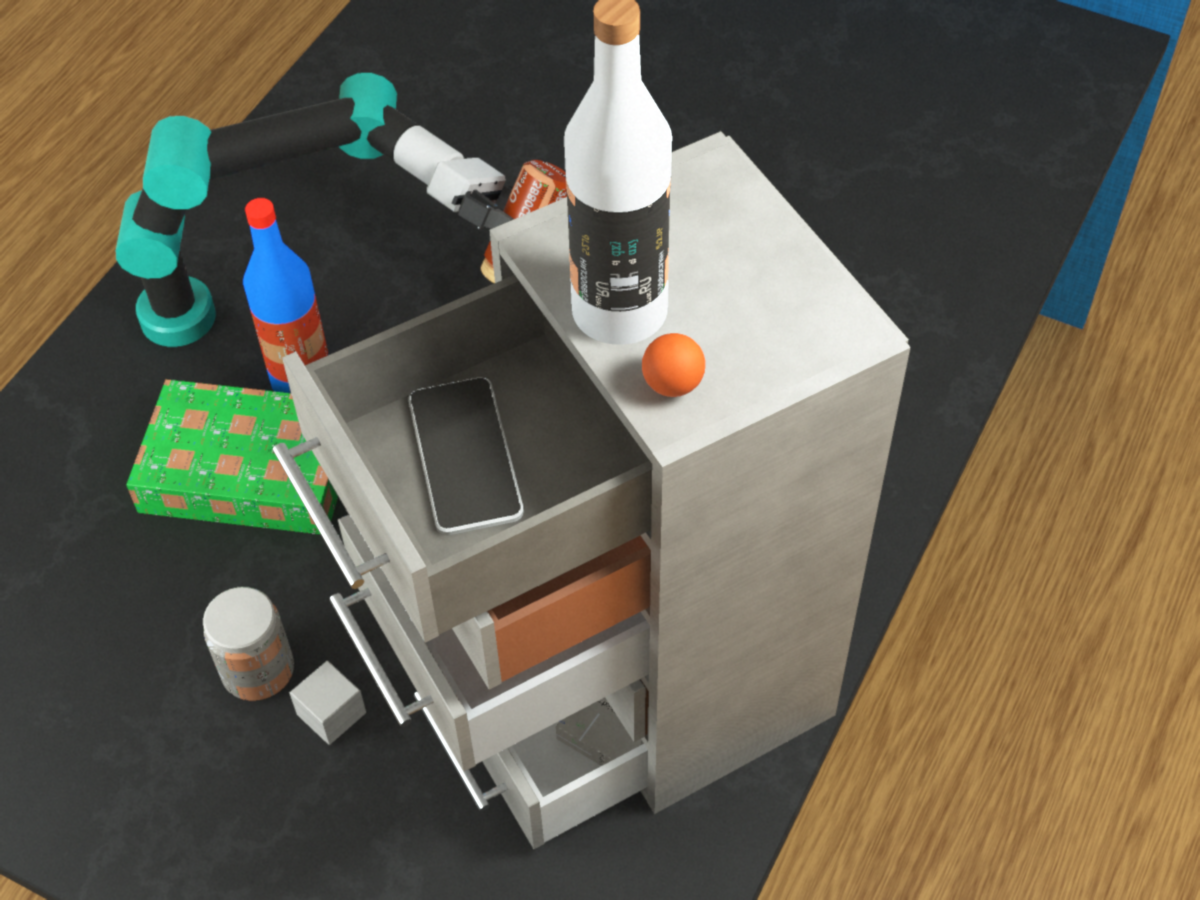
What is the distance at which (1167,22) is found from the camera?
8.115 ft

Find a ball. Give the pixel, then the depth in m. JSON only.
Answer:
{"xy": [673, 364], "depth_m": 1.301}

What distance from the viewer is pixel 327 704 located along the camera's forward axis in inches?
71.94

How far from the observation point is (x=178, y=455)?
6.598 ft

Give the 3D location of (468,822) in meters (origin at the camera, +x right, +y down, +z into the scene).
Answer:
(-0.136, 0.385, 1.804)

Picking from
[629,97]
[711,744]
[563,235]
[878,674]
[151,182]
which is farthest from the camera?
[878,674]

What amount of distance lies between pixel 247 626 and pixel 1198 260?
1.994m

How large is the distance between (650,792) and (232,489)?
59.4cm

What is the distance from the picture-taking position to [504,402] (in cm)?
148.7

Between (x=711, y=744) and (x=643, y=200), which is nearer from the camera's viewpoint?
(x=643, y=200)

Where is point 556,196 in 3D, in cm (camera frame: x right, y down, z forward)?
(-5.1, -29.4, 202.6)

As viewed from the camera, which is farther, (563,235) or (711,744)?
(711,744)

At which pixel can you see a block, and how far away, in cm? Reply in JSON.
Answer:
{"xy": [328, 702], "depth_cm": 182.9}

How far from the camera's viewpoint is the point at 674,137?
238.2 centimetres

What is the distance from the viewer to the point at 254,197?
2.329 meters

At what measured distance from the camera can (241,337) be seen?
2188 mm

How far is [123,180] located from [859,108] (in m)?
1.509

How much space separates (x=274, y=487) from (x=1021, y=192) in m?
1.057

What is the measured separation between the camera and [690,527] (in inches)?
54.76
